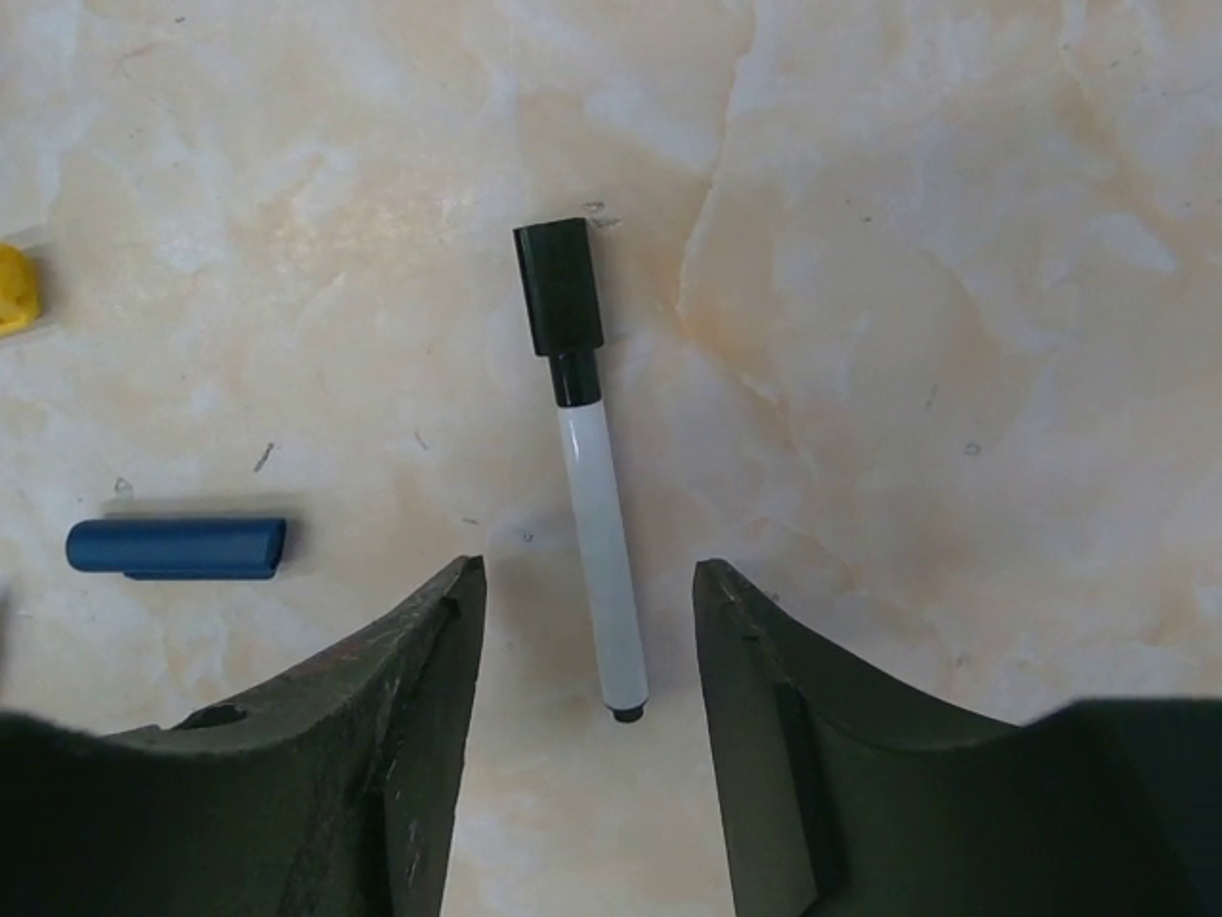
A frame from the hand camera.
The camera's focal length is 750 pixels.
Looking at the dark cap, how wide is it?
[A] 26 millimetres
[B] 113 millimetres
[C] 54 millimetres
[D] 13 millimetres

[D]

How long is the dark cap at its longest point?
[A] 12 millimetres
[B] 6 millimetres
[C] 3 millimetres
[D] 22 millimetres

[D]

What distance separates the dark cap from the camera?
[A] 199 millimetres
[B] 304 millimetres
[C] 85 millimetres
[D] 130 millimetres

[D]

